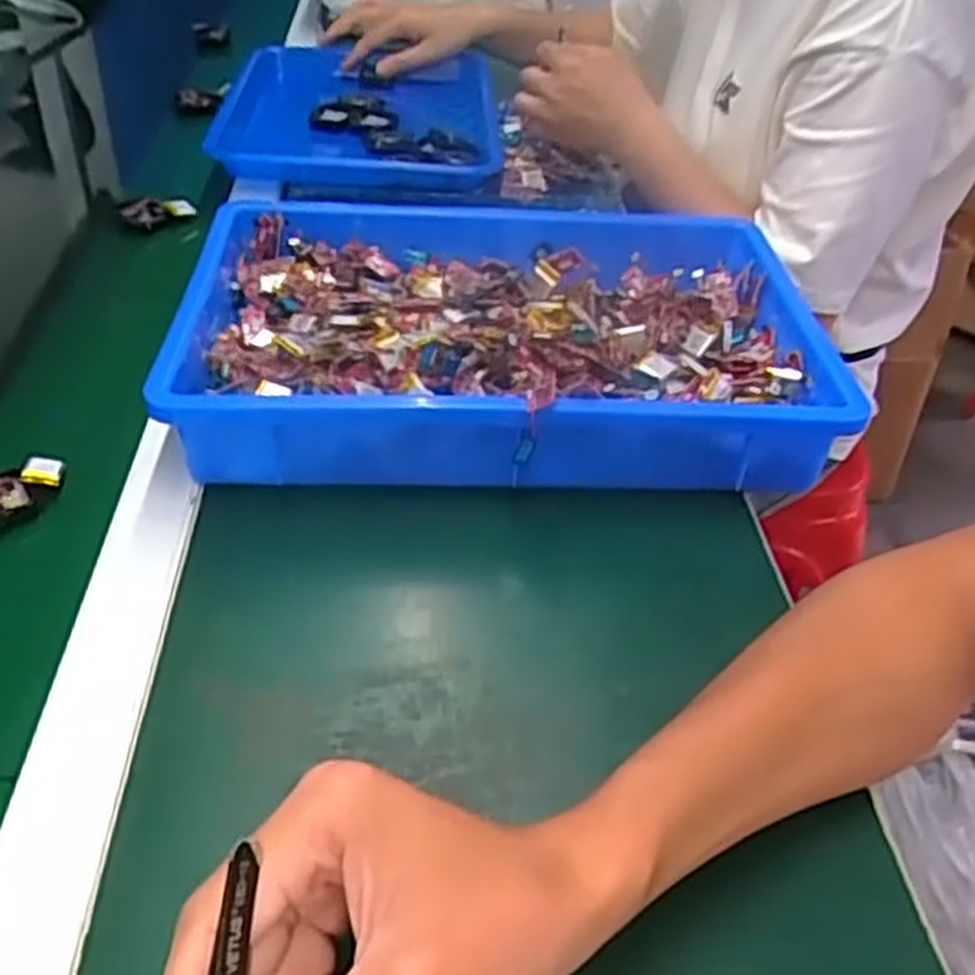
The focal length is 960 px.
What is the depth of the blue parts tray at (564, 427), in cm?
59.4
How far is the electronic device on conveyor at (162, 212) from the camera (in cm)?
78.0
